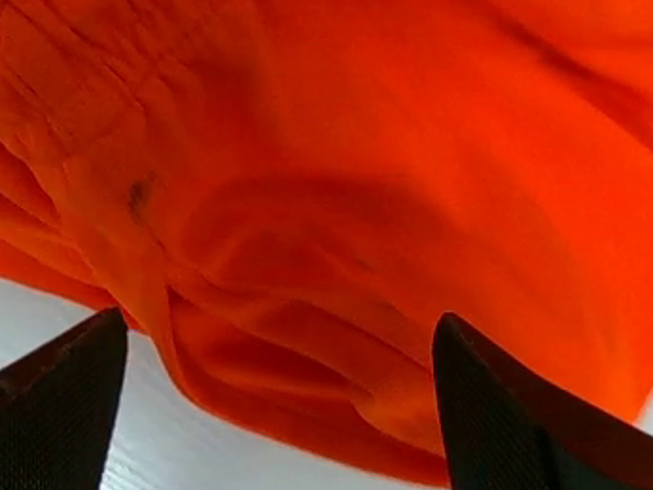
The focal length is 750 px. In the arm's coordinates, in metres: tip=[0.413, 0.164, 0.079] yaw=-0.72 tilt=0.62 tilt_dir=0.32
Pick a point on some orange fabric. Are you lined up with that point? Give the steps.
Orange fabric: pixel (292, 69)
Going straight down, the gripper lands at: (254, 295)
Offset right in the image: about 0.012 m
Offset up in the image: about 0.047 m
Image right, in the arm's axes = (cos(yaw), sin(yaw)) = (cos(-0.72), sin(-0.72)) = (0.752, -0.659)
Image up, in the arm's axes = (-sin(yaw), cos(yaw)) = (0.659, 0.752)
Move = offset right * image right + offset up * image up = 0.012 * (0.752, -0.659) + 0.047 * (0.659, 0.752) = (0.040, 0.027) m
New position = tip + move = (0.413, 0.164) + (0.040, 0.027) = (0.453, 0.191) m
Length of the move = sqrt(0.040^2 + 0.027^2) = 0.048 m
Lined up (within 0.02 m)? 0.048 >= 0.02, so no
